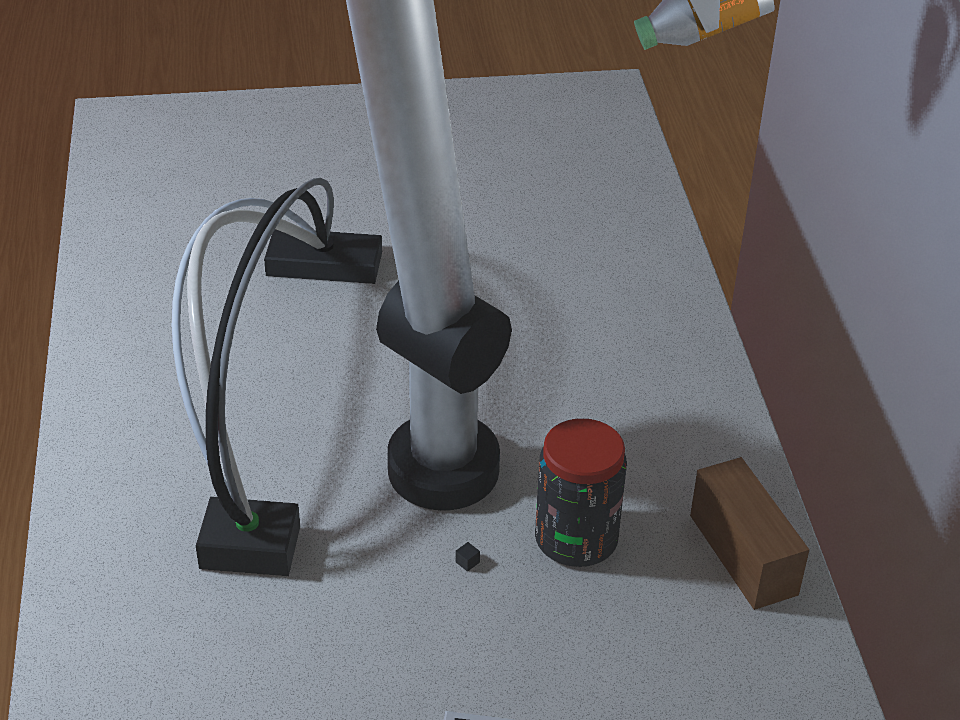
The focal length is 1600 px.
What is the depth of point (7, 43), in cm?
373.3
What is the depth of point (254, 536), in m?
1.49
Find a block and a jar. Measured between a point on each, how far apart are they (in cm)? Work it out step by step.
Block: at (749, 533), depth ~ 146.5 cm
Jar: at (580, 492), depth ~ 144.1 cm
Gap across the image ~ 16.1 cm
Depth gap = 146.5 - 144.1 = 2.4 cm
Total distance = sqrt(gap across the image**2 + depth gap**2) = sqrt(16.1**2 + 2.4**2) = 16.3 cm
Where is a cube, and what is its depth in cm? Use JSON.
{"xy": [467, 556], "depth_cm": 150.2}
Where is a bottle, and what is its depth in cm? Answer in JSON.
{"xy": [688, 24], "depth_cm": 153.6}
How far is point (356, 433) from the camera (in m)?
1.65
